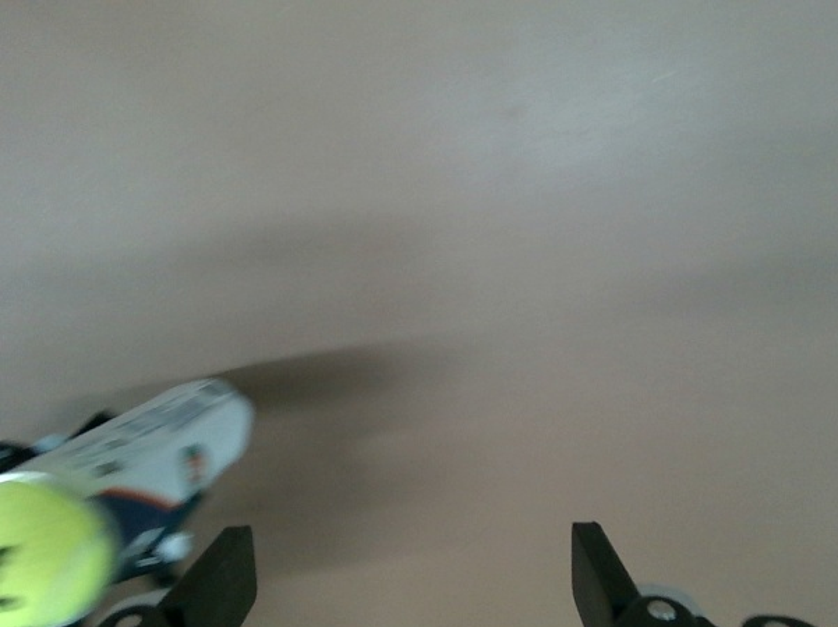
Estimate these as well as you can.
<question>Do you know how far the fingertips are from the fuzzy yellow-green tennis ball at pixel (57, 544) (metres)?</question>
<answer>0.187 metres.</answer>
